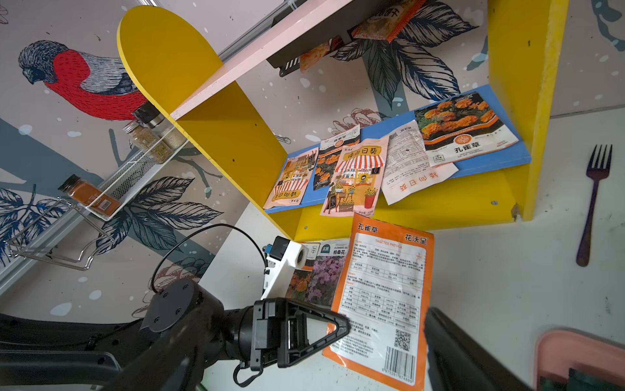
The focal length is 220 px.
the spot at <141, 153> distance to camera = 63.4 centimetres
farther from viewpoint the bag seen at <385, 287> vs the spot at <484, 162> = the spot at <484, 162>
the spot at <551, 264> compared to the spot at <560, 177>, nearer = the spot at <551, 264>
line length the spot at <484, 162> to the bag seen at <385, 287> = 22.3 centimetres
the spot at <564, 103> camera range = 47.3 centimetres
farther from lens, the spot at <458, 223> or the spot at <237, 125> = the spot at <237, 125>
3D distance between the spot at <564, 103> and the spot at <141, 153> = 105.7 centimetres
